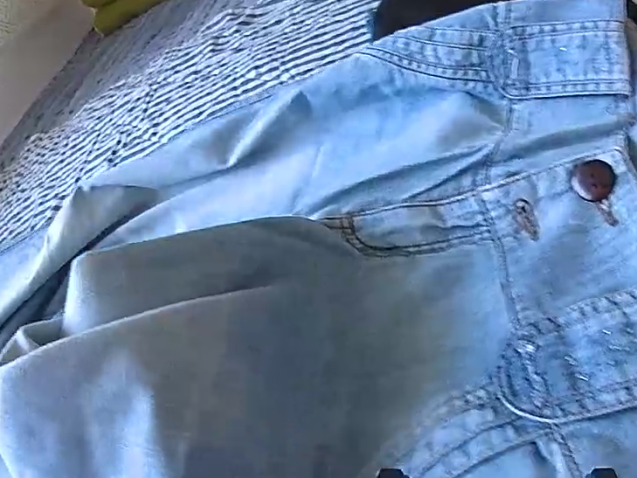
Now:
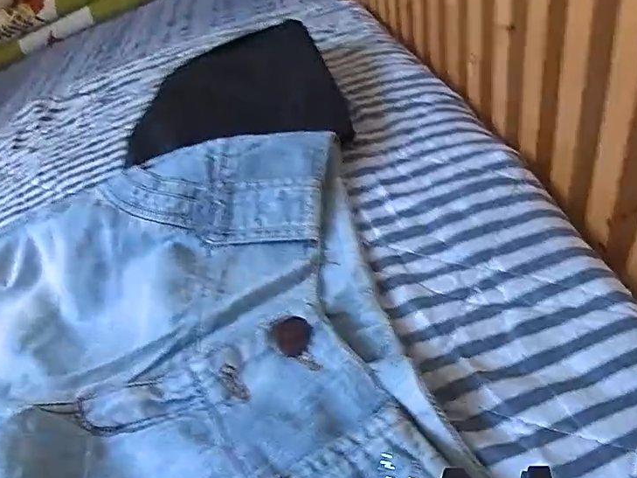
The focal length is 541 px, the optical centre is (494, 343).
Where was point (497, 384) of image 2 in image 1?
out of view
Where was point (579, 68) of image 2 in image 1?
out of view
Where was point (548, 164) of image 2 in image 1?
out of view
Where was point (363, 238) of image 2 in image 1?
out of view
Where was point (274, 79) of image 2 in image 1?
out of view
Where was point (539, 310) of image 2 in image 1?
out of view
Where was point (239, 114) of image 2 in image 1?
out of view
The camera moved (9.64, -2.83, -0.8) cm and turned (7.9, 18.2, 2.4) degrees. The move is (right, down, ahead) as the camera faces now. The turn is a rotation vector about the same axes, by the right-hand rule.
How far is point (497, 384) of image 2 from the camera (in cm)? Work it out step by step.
Same point in image 1: out of view, so can't triangulate
Depth by eye ~ 27.8 cm
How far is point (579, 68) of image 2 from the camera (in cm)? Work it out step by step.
Same point in image 1: out of view, so can't triangulate
Depth by eye ~ 32.3 cm
